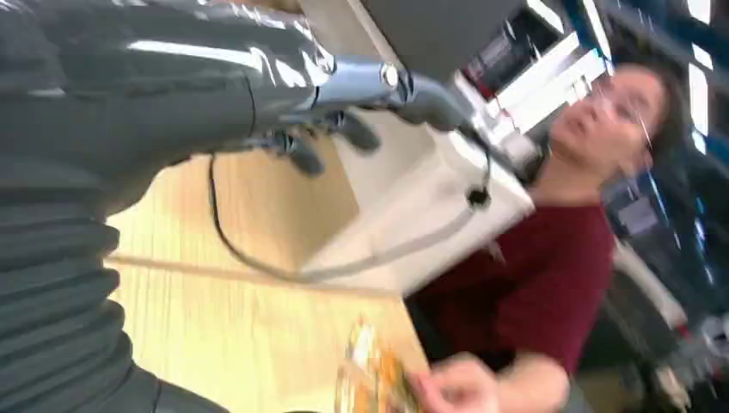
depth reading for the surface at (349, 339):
45.7 centimeters.
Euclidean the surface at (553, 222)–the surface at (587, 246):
6.5 centimeters.
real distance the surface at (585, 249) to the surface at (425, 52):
41.3 centimeters.
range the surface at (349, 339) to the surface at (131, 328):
24.3 centimeters.
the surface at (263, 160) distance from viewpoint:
56.8 centimeters.
